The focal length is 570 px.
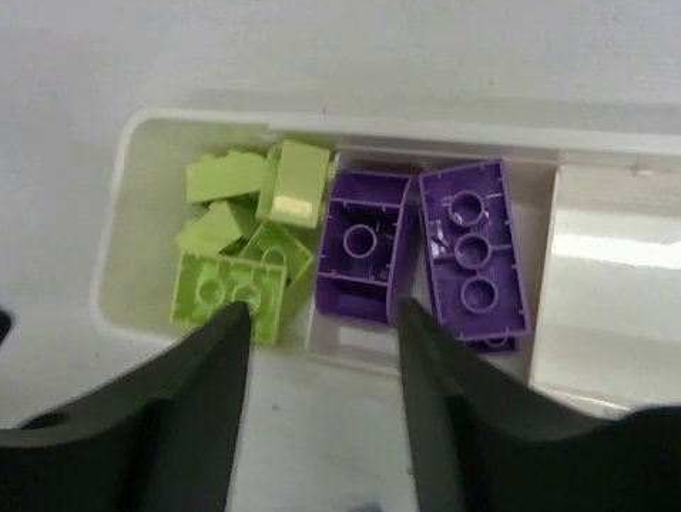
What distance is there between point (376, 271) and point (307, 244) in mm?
44

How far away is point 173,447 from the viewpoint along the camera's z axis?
0.277ft

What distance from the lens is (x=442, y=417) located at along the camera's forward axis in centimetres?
8.6

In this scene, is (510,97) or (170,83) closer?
(510,97)

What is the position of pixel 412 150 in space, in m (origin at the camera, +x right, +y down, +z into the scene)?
(0.027, -0.040, 0.211)

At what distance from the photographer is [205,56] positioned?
1.006 feet

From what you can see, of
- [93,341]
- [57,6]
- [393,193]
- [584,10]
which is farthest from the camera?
[57,6]

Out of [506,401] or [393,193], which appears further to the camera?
[393,193]

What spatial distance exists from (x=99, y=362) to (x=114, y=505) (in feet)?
0.877

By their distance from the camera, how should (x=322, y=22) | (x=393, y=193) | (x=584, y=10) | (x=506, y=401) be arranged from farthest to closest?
(x=322, y=22), (x=584, y=10), (x=393, y=193), (x=506, y=401)

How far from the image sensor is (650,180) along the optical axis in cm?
19.4

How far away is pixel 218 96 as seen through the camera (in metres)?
0.301

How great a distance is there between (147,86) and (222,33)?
54 millimetres

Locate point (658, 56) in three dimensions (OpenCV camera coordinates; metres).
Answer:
(0.135, -0.084, 0.233)

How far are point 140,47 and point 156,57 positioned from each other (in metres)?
0.014

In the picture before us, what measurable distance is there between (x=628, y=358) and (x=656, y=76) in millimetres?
118

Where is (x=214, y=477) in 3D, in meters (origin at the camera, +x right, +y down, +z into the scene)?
(-0.024, 0.043, 0.110)

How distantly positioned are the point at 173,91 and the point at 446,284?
19.8 cm

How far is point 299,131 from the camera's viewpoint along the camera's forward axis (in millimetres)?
216

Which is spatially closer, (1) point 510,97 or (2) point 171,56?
(1) point 510,97

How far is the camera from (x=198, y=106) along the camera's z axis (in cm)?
30.4

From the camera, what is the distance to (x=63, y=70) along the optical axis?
33.9 centimetres

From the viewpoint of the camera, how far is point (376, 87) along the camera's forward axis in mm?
272
